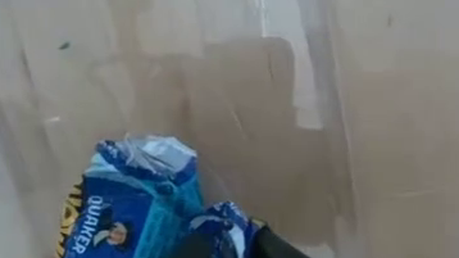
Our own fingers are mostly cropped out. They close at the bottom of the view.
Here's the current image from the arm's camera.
What's the distance from the claw tips to the blue bar at (109, 248)? -> 3.3 centimetres
